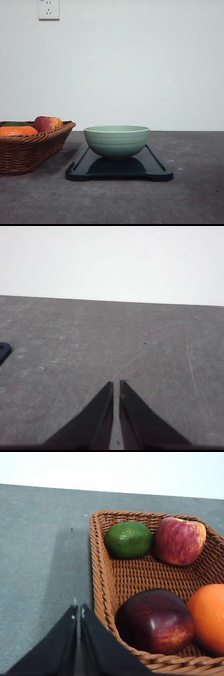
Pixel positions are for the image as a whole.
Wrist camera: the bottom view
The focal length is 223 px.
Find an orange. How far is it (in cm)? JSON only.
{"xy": [212, 618], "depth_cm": 20.4}
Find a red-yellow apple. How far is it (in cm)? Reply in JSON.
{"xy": [179, 540], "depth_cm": 32.0}
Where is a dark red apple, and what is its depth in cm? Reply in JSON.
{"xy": [156, 621], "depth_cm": 18.9}
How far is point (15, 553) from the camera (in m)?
0.38
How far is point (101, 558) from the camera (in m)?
0.26
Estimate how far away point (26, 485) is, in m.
0.72
